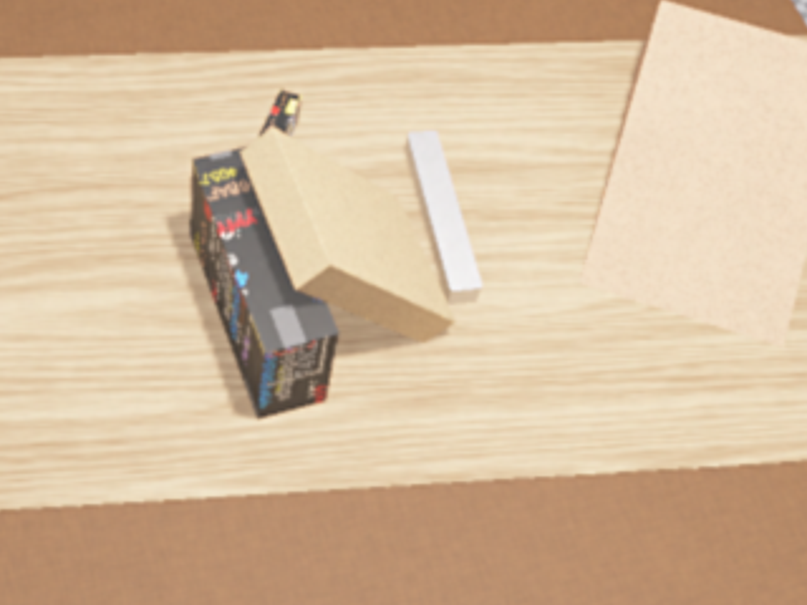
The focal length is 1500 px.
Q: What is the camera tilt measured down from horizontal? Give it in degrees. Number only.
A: 57
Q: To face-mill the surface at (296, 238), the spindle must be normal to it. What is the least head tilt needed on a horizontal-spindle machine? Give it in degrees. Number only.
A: 48
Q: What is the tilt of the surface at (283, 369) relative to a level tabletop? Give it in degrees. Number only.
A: 90
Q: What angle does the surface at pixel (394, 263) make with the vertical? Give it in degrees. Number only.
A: 42
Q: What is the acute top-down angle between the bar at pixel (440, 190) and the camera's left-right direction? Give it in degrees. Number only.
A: 78
